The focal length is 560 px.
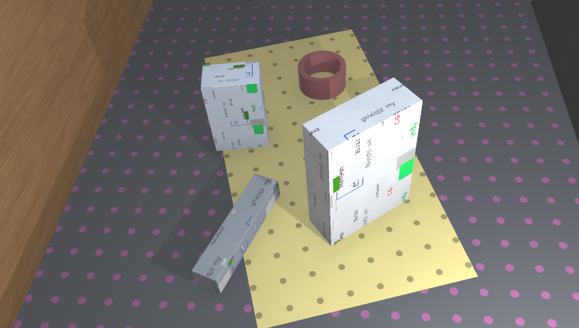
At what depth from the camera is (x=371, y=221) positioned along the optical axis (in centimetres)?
91.2

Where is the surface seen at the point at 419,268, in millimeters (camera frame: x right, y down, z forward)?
(199, 159, 852)

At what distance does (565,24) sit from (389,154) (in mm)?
704

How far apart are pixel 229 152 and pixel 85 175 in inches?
10.59

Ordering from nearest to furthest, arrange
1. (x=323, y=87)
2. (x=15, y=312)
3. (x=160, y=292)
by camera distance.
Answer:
(x=160, y=292)
(x=15, y=312)
(x=323, y=87)

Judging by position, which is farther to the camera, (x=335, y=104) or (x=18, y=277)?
(x=335, y=104)

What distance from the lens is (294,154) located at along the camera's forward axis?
1.023 meters

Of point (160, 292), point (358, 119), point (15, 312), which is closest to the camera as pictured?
point (358, 119)

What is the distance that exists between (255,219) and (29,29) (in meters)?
0.508

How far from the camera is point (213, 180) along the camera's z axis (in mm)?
997

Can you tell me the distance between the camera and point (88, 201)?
98.6cm

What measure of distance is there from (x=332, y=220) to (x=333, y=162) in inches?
5.15

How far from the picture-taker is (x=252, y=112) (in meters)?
0.973

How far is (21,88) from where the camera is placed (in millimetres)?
936

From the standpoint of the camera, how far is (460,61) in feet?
3.803

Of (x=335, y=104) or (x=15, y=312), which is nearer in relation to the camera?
(x=15, y=312)

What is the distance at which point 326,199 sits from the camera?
0.808 meters

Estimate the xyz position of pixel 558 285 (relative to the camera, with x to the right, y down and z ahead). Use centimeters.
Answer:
(39.5, 17.8, 81.8)

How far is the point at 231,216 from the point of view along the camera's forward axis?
0.893 metres

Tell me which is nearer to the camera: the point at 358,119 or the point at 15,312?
the point at 358,119

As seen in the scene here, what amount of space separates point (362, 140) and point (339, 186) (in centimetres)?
8.1

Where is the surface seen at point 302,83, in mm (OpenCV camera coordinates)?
(26, -159, 1108)

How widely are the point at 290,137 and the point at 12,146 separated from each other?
1.564 ft
